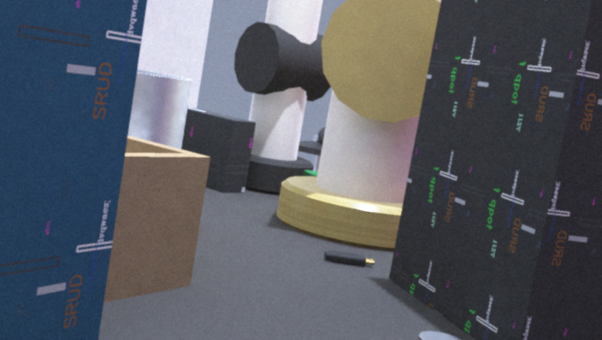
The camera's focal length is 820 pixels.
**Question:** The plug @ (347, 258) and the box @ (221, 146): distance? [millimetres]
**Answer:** roughly 262 mm

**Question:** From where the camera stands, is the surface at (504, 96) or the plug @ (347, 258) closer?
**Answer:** the surface at (504, 96)

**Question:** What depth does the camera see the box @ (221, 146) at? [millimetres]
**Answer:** roughly 805 mm

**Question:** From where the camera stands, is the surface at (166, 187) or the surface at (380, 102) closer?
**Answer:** the surface at (166, 187)

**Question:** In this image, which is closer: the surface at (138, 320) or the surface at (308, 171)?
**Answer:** the surface at (138, 320)

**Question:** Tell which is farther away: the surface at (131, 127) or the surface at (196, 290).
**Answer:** the surface at (131, 127)

